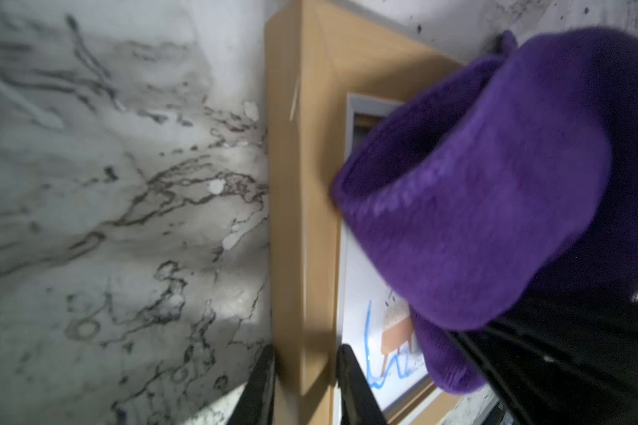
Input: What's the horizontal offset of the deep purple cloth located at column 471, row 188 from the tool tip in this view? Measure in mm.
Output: right 45mm
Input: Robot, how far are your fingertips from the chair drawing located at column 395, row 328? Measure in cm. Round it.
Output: about 6cm
